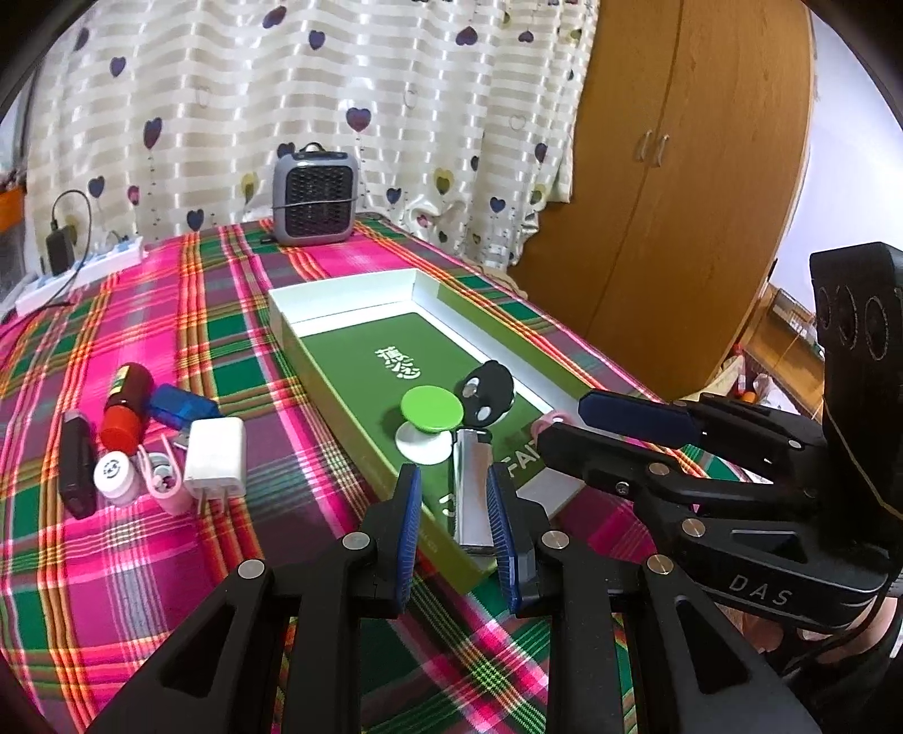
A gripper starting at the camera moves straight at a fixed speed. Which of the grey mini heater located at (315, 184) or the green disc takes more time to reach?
the grey mini heater
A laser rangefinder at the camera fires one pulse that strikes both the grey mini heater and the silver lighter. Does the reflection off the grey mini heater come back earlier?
no
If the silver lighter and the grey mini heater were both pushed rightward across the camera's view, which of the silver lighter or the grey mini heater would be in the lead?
the silver lighter
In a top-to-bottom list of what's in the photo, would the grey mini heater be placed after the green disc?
no
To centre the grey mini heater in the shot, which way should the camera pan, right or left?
left
